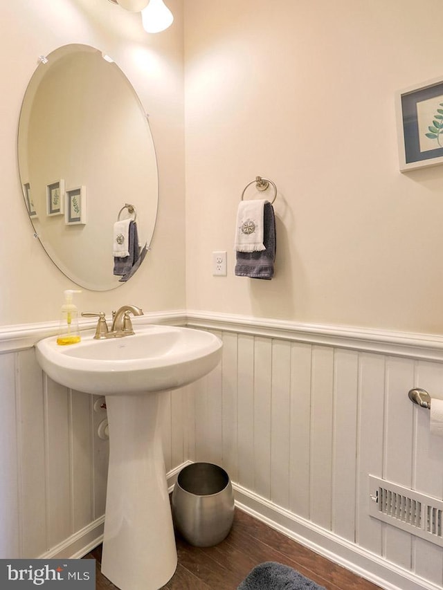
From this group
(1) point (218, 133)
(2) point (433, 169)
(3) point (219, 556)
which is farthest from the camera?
(1) point (218, 133)

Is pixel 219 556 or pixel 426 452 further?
pixel 219 556

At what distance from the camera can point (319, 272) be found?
1179mm

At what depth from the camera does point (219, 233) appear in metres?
1.47

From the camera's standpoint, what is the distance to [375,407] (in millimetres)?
1064

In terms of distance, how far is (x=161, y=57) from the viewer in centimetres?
146

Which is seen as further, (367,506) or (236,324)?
(236,324)

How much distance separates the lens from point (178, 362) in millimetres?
851

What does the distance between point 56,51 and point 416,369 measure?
1.60 m

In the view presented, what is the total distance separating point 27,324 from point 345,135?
1.26m

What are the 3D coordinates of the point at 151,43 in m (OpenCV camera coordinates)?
(-0.31, -1.12, 1.41)

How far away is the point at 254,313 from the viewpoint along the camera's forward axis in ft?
4.46

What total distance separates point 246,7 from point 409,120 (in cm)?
91

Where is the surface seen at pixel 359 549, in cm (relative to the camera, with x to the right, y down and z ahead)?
(48, 89, 110)

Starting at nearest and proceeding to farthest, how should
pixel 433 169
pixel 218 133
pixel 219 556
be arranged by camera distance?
pixel 433 169
pixel 219 556
pixel 218 133

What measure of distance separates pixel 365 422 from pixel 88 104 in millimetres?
1556

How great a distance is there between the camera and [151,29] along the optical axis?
1.29m

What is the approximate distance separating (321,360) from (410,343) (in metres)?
0.31

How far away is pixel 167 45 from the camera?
1.48 meters

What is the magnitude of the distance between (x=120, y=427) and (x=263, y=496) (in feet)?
2.46

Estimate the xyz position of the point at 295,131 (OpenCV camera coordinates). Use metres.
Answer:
(0.28, -0.63, 1.21)

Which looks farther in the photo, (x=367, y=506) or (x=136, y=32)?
(x=136, y=32)

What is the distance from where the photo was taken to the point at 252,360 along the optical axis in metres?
1.37
